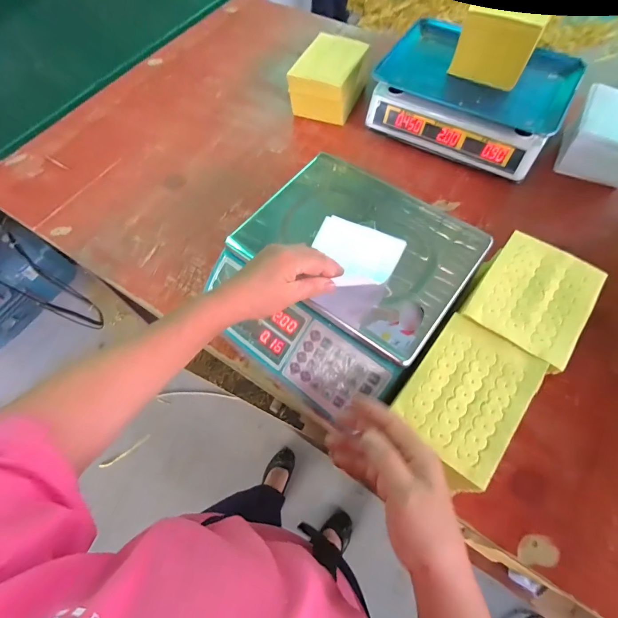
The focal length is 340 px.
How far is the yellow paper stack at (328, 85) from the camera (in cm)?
72.6
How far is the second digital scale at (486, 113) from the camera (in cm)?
66.8
